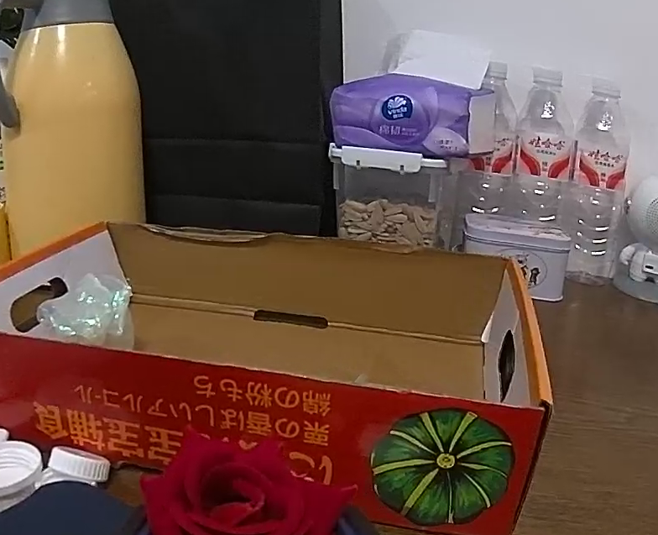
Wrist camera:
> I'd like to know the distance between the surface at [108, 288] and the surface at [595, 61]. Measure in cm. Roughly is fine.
56cm
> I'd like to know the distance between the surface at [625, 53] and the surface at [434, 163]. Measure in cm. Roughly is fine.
29cm
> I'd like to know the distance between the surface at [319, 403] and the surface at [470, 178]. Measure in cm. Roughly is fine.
46cm
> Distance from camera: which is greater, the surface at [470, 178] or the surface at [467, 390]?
the surface at [470, 178]
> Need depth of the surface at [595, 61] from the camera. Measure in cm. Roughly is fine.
63cm
